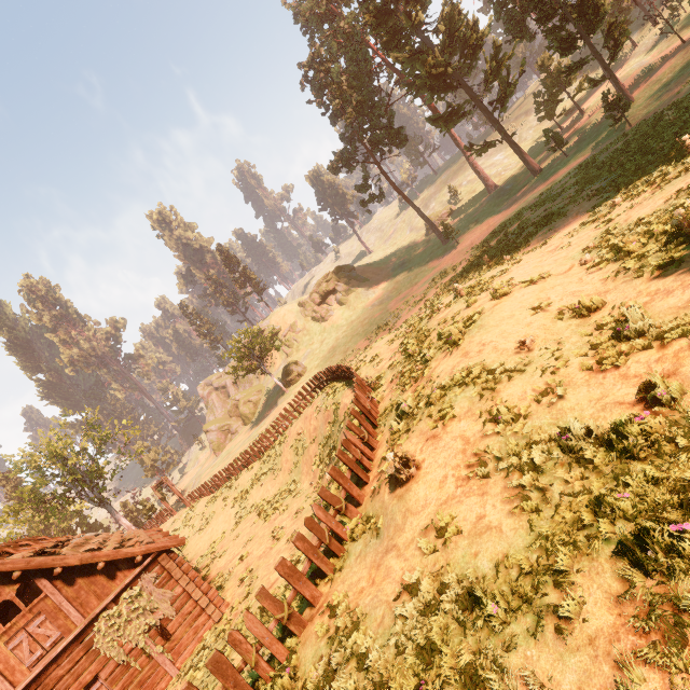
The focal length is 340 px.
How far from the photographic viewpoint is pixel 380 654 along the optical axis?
505 centimetres

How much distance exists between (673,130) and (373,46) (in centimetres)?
4350

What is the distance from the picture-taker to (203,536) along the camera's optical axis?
85.0 ft

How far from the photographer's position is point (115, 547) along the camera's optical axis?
43.0 feet

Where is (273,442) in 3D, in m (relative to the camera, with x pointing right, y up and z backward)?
(-5.63, -7.66, -27.09)

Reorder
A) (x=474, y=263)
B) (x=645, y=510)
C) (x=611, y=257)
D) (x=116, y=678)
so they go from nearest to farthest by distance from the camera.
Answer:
(x=645, y=510) → (x=611, y=257) → (x=116, y=678) → (x=474, y=263)

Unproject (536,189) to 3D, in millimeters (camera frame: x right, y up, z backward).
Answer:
(19778, 16101, -35656)

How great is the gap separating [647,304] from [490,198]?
46111 mm

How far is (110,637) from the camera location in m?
11.8

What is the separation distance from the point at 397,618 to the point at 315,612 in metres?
2.64

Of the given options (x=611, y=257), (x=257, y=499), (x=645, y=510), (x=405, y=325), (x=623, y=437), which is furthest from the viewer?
(x=257, y=499)

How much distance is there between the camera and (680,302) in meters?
6.74

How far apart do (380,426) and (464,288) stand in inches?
340

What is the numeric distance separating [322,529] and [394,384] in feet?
22.0

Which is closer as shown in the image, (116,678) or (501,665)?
(501,665)

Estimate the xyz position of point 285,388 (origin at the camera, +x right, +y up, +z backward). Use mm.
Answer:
(-7756, -5660, -44719)

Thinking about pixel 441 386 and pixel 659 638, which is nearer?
pixel 659 638

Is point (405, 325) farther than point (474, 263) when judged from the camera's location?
No

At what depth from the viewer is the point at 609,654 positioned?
3.49m

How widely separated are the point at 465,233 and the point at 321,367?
82.3ft

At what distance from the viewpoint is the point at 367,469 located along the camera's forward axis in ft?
33.6

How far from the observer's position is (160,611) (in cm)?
1274

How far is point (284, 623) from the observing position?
6.84 meters
